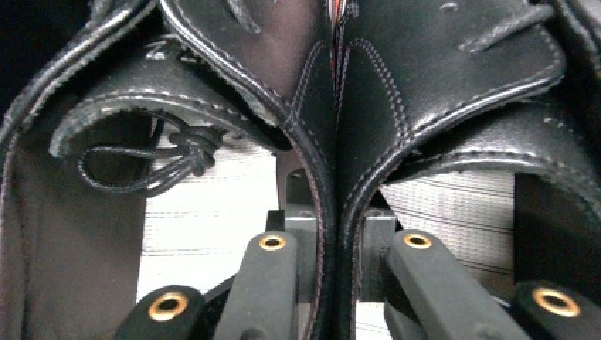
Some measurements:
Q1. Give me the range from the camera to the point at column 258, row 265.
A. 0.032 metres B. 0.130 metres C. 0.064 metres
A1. C

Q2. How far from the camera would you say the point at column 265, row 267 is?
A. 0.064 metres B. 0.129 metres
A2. A

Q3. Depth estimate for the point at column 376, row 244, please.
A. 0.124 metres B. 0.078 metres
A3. B

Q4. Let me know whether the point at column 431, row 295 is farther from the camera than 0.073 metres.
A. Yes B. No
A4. B

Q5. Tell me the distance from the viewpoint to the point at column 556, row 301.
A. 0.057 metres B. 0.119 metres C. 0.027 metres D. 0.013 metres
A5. A

